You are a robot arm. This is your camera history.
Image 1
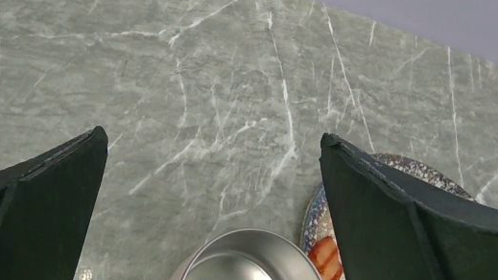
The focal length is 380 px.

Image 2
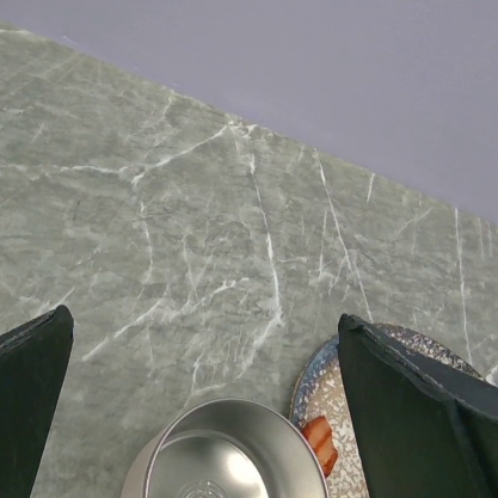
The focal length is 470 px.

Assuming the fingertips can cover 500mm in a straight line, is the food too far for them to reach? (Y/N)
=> N.
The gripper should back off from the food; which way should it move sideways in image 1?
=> Left.
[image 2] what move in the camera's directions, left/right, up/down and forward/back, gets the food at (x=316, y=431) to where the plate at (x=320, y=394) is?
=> Right 10mm, then up 18mm, then forward 35mm.
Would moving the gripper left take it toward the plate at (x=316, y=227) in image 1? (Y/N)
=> N.
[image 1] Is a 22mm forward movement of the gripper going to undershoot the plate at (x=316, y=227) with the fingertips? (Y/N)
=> Y.
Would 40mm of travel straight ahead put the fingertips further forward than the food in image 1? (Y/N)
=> Y.
